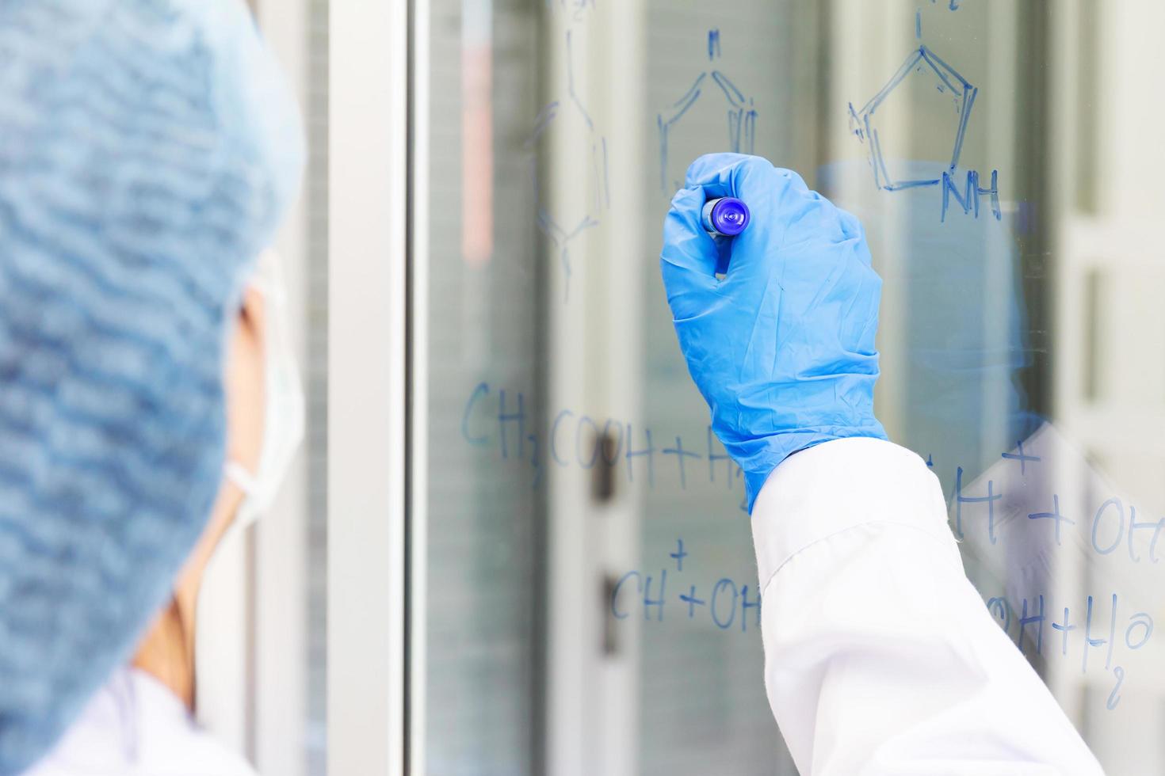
### So is the hexagonal molecule drawing at pixel 595,168 further from the camera than 27 centimeters, would you say? Return a boolean.
True

### Distance of the blue latex glove from the lens, in cm? Tell me briefly.
Depth: 43.4 centimeters.

### How far off is the point at 35,34 from whoever took this picture, in cm? Tell me briefly.
That's 27.2 centimeters.

### How far away from the viewer does the point at 1099,433 sit, in cm? Tell me briefly.
Somewhere near 41.9 centimeters.

### Which has the lower depth value, the point at 86,519 or the point at 483,192? Tell me briefly.
The point at 86,519.

